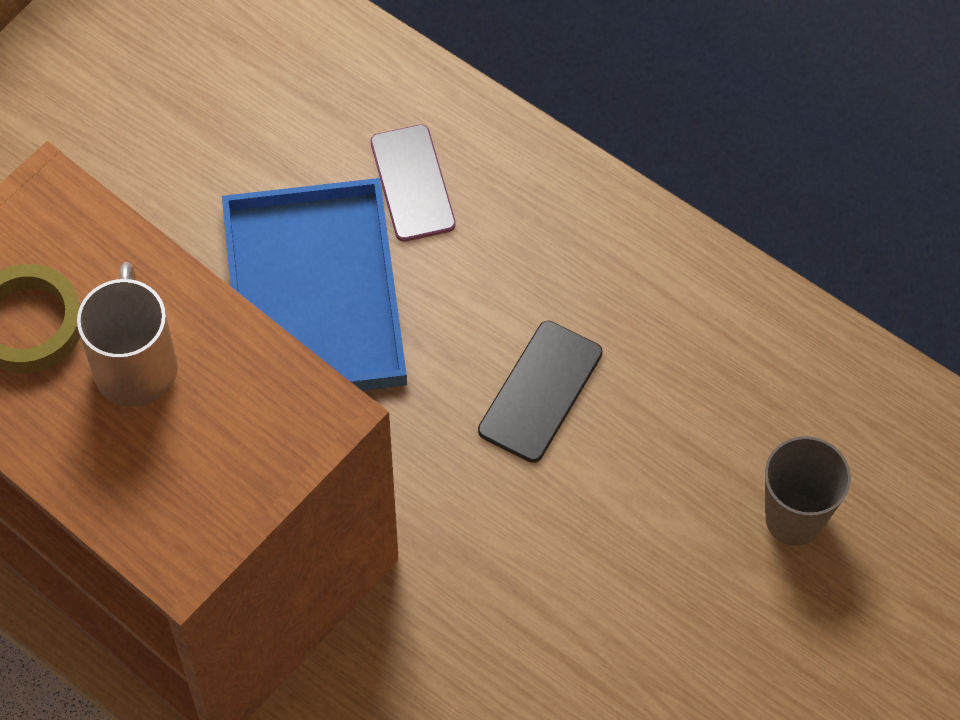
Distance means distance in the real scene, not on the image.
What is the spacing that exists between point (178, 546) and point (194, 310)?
239 mm

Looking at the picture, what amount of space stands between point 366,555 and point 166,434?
1.051ft

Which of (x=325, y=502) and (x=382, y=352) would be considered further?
(x=382, y=352)

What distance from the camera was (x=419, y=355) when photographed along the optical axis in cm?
267.2

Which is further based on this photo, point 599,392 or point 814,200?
point 814,200

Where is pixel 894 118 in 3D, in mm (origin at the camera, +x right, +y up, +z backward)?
(466, 271, -2728)

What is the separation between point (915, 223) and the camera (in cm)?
286.6

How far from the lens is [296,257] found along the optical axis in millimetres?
2723

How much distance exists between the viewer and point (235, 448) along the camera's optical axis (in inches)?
87.36

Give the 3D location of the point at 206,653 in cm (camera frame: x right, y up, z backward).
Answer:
(-25.3, -27.2, -224.7)

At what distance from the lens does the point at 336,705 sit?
98.16 inches

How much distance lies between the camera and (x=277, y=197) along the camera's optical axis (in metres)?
2.737

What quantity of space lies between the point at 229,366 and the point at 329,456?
13.2 centimetres

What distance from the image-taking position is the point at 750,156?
9.812ft

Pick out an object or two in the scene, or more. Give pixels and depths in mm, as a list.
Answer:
- phone [412, 183]: 2760 mm
- cup [803, 488]: 2586 mm

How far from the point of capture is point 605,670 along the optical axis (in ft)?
8.240

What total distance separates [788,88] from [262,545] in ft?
3.186

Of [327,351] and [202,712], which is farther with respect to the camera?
[327,351]
